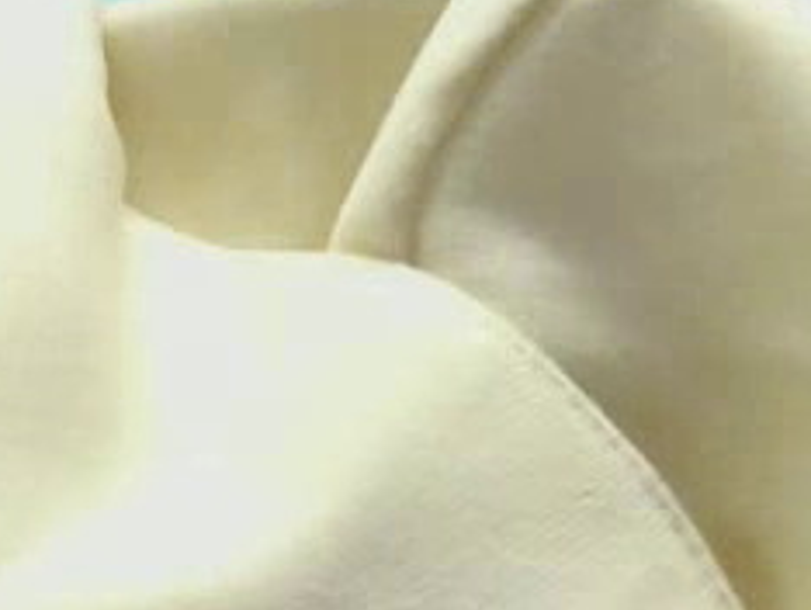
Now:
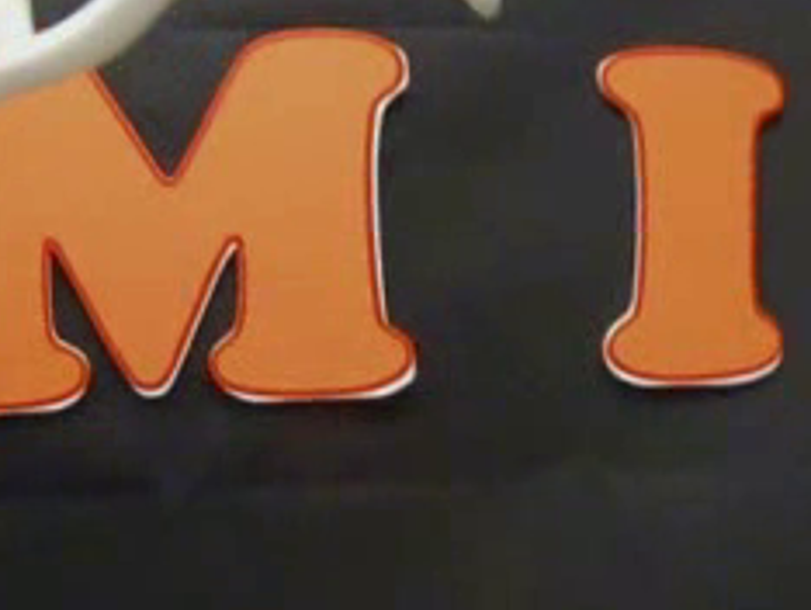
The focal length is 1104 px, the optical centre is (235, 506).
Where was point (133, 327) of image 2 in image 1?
hidden
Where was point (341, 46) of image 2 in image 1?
hidden
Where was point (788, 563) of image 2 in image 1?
out of view
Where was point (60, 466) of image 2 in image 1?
out of view
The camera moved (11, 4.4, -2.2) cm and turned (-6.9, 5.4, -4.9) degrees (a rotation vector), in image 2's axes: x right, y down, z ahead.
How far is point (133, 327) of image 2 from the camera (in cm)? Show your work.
Match in image 1: hidden, so can't triangulate
Depth ~ 81.5 cm
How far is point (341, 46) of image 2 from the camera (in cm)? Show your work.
Match in image 1: hidden, so can't triangulate
Depth ~ 75.1 cm
